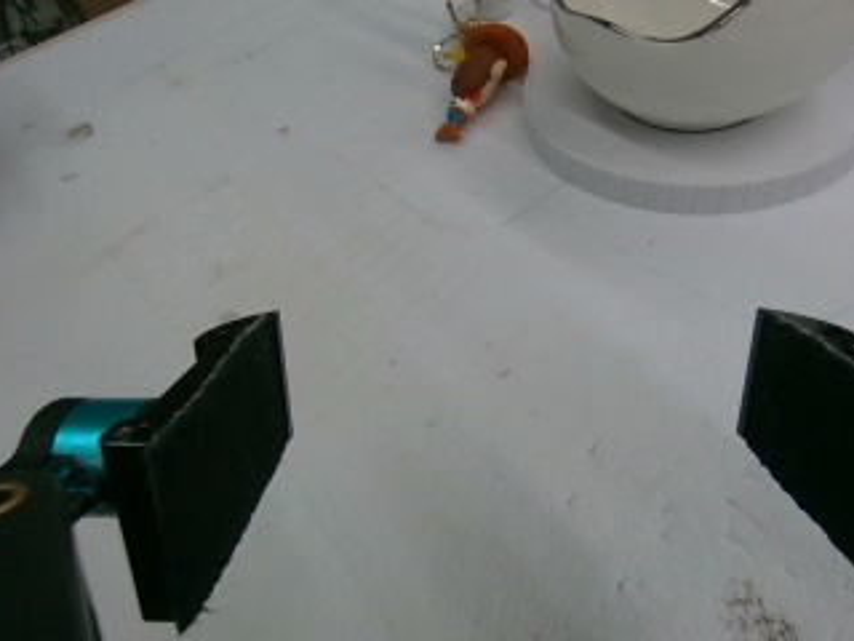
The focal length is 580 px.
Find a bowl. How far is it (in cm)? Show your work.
Position in the image: (708, 52)
Endpoints: (575, 65), (841, 65)
Span in the image = 841 - 575 = 266 px
Real span ≈ 10.2 cm
Distance from the camera = focal length * real span / span in the image = 580 * 10.2 / 266 = 22.2 cm
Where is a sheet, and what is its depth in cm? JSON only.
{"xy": [289, 212], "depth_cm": 29.3}
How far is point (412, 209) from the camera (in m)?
0.28
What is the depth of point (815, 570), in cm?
15.7
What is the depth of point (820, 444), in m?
0.08
